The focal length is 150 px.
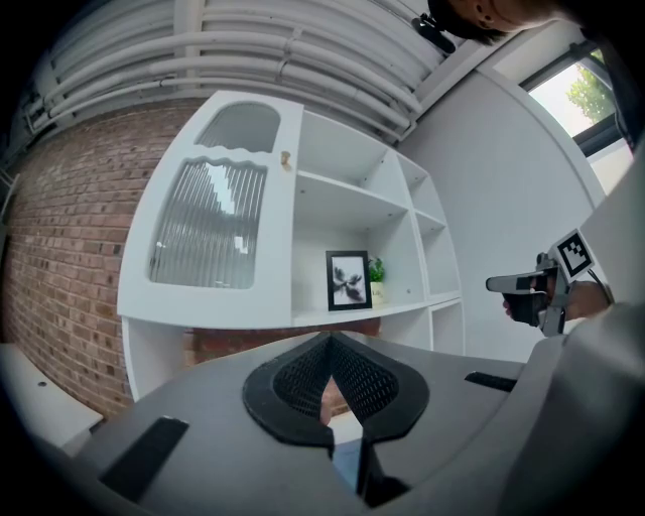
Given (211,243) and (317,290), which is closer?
(211,243)

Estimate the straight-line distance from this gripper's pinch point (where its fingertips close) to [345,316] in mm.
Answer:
187

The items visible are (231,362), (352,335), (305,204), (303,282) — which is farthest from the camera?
(303,282)

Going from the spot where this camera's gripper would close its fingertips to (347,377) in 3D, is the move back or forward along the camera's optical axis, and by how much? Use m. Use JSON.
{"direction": "back", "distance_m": 0.027}

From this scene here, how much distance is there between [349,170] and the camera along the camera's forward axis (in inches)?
26.51

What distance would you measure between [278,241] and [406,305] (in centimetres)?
34.6

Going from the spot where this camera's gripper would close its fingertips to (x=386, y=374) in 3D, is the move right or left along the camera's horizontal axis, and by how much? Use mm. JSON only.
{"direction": "right", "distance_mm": 19}

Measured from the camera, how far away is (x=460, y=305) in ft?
1.631

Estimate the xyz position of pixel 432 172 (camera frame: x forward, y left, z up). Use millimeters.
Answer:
(916, -797, 631)

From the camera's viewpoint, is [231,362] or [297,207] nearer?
[231,362]

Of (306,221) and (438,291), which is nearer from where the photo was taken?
(306,221)

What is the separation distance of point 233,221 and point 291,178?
0.475 feet

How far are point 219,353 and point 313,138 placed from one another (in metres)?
0.852

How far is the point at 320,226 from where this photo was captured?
576 mm

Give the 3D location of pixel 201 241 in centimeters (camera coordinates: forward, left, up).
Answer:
(20.8, 20.4, 2.6)

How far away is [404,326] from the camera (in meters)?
0.466

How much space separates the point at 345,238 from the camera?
2.039 feet

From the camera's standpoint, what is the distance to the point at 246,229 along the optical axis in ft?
0.786

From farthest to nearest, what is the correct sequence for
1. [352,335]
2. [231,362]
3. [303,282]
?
1. [303,282]
2. [352,335]
3. [231,362]

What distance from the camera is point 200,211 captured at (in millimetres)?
215

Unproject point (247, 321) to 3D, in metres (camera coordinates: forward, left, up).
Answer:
(0.202, 0.117, -0.097)

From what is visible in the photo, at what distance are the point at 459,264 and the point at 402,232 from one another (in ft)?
2.096

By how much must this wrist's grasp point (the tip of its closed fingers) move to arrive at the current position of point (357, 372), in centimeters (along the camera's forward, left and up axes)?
(-3.5, -1.0, -1.4)

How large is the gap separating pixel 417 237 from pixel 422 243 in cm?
30.3

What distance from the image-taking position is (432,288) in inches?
24.56

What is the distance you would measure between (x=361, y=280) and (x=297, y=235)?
28.5 cm

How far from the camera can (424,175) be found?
67.0 cm
